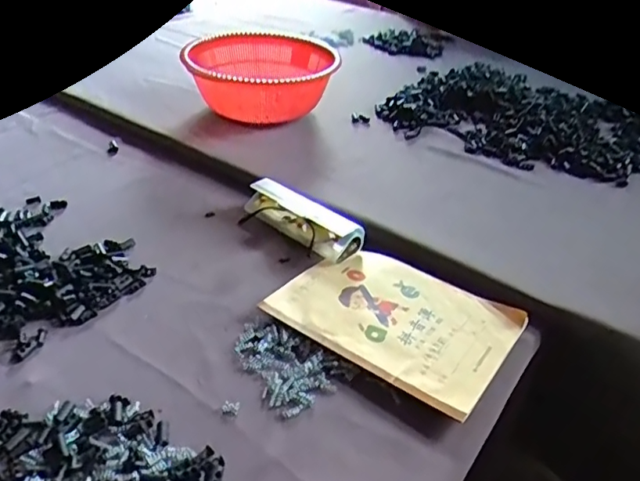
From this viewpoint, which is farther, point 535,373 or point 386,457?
point 535,373

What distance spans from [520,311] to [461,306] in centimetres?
5.4

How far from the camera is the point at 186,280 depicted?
561 mm

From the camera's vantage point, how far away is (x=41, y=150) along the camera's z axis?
2.541 feet

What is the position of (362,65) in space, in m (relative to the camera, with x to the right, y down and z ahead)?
(0.089, -0.363, 1.144)

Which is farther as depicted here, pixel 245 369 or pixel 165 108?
pixel 165 108

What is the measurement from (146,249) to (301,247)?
0.169 meters

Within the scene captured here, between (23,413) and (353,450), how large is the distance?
253 mm

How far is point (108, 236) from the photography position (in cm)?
61.5

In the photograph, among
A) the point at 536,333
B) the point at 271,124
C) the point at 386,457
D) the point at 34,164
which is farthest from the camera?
the point at 271,124

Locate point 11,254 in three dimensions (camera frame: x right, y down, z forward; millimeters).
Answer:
(-315, 15, 561)

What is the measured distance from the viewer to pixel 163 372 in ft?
1.525

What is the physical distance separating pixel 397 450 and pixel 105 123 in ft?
2.201

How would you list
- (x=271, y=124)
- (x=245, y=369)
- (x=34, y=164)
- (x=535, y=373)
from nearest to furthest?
(x=245, y=369) → (x=535, y=373) → (x=34, y=164) → (x=271, y=124)

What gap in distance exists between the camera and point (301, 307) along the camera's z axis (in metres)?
0.517

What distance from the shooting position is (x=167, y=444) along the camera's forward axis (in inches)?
15.92

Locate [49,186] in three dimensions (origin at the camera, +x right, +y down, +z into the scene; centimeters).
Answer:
(-34.5, -6.9, 70.3)

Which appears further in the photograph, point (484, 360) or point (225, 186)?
point (225, 186)

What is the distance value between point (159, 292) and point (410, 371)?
0.256 meters

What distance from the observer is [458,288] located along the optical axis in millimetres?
542

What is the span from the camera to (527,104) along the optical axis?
2.956 ft

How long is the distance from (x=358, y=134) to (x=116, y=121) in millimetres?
375

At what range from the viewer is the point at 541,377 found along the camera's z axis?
578mm
